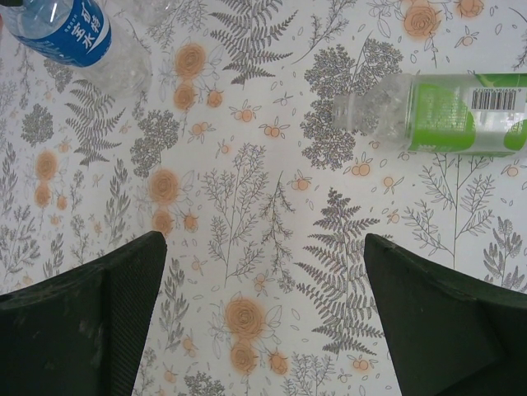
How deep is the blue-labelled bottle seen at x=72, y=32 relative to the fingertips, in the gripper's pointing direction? Measured along the approach axis, the fingertips are short of the blue-labelled bottle seen at x=72, y=32 by 17.2 centimetres.
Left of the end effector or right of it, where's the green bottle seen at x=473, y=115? The green bottle seen at x=473, y=115 is positioned to the gripper's right.
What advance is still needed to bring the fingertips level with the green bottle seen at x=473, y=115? The fingertips would draw even with the green bottle seen at x=473, y=115 after a forward move of 11.0 centimetres.
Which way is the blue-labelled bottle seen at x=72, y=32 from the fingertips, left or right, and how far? The left/right displacement of the blue-labelled bottle seen at x=72, y=32 relative to the tool tip is 14.8 centimetres to the left.
